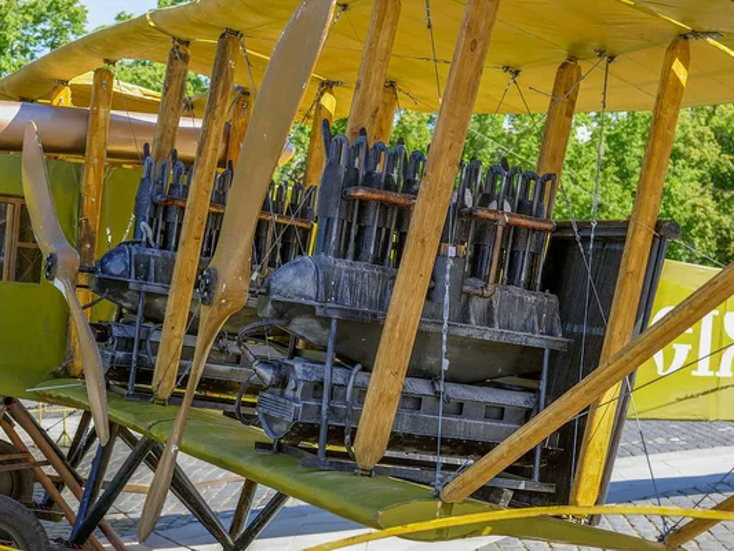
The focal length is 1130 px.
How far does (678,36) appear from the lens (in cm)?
592

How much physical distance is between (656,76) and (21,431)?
11115mm

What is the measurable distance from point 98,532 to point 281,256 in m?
4.03

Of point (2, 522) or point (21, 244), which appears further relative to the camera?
point (21, 244)

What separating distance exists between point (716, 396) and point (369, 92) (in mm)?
3314

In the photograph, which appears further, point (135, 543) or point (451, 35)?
point (135, 543)

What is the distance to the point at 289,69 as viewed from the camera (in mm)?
5200

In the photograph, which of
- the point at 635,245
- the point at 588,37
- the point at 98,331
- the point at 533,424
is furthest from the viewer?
the point at 98,331

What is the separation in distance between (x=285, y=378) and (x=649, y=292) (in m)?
1.81

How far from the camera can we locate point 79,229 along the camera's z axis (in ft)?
30.6

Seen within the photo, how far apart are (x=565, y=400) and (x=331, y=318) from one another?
1.50 m

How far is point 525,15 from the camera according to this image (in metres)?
6.42

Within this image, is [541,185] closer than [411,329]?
No

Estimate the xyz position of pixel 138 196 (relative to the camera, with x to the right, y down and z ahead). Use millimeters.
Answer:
(-1726, -598, 8514)

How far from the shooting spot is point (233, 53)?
26.9 feet

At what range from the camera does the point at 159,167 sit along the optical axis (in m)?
8.53

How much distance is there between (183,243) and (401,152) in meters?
2.40

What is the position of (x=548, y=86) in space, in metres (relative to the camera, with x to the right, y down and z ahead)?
(1.37, -1.42, 8.51)

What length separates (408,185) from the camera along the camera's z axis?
548 cm

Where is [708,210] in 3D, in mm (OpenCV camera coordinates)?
(8707, -1668, 28904)

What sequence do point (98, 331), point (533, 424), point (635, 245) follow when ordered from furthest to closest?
point (98, 331) → point (635, 245) → point (533, 424)

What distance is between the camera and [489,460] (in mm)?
4271

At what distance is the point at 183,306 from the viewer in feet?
24.5
